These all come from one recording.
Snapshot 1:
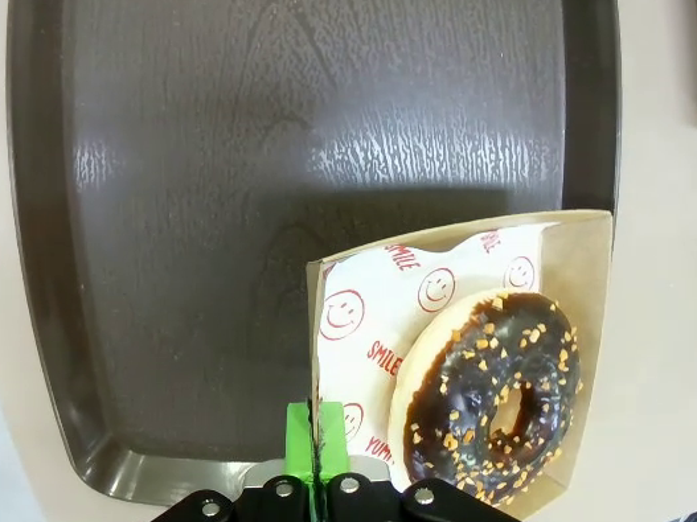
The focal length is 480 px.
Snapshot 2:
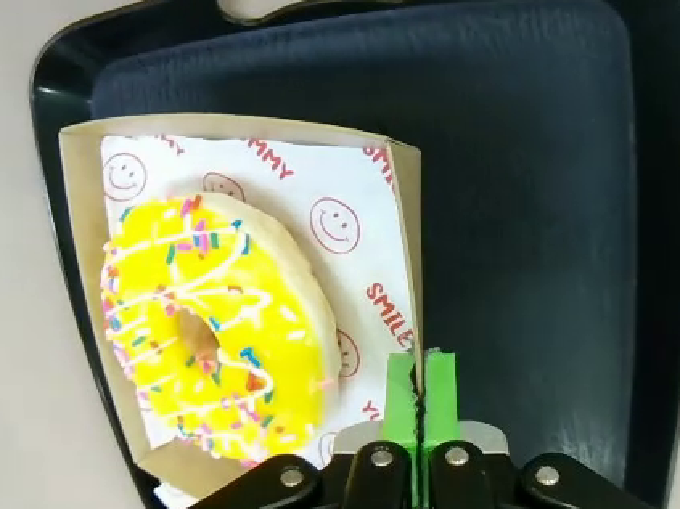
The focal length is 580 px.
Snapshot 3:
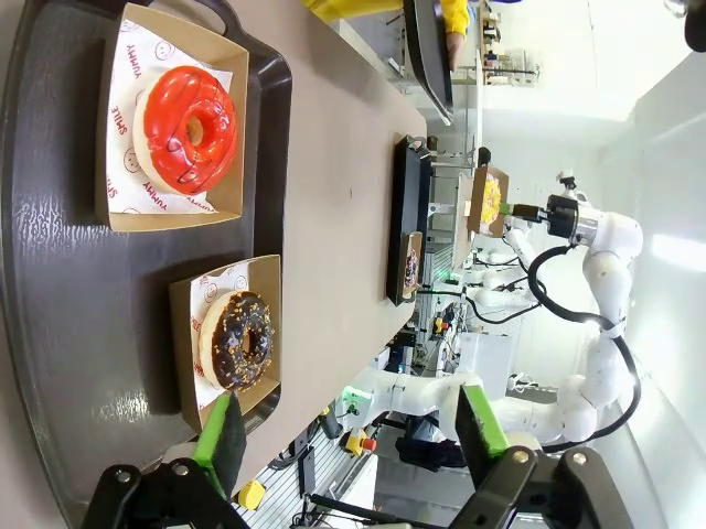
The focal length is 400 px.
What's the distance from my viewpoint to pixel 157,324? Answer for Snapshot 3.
287 millimetres
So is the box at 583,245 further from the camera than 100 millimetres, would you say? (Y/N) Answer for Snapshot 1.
Y
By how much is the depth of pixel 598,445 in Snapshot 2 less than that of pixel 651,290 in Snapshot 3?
2580 millimetres
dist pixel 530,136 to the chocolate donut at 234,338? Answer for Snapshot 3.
4694 millimetres
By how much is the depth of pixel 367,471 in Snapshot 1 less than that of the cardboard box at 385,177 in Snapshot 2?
36 millimetres
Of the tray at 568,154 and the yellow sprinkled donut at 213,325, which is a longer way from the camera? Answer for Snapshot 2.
the tray
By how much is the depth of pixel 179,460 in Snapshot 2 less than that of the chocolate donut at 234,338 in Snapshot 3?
128 millimetres
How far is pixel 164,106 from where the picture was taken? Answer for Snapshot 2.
257 millimetres
